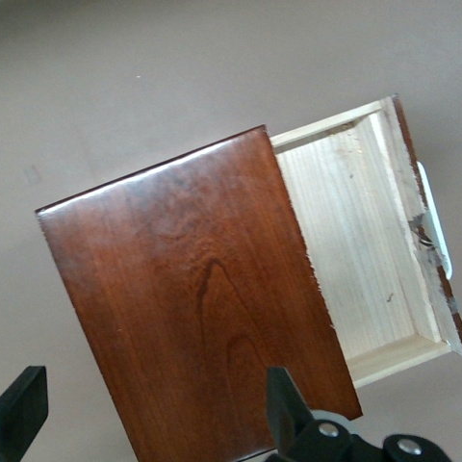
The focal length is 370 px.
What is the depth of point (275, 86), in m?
0.59
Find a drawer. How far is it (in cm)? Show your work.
Pixel: (347, 164)
Edges: (334, 117), (407, 367)
Apparent size = sqrt((407 - 334)^2 + (367 - 117)^2) = 260 px
Actual size: about 32.5 cm
Depth = focal length * actual size / apparent size = 370 * 32.5 / 260 = 46.2 cm
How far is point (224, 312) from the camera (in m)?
0.40
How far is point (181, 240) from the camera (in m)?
0.39
